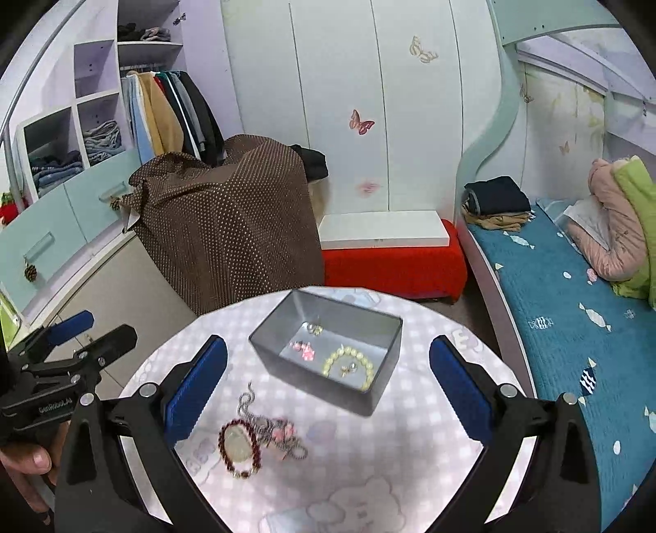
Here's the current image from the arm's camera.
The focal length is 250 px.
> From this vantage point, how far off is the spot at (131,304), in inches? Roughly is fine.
27 inches.
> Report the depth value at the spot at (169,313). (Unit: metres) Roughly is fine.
0.87 metres.
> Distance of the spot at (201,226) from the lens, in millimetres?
663 millimetres.
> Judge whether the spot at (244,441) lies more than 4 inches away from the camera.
Yep.
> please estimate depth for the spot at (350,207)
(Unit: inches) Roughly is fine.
54 inches.
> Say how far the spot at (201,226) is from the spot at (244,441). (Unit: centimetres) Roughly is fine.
61 centimetres.
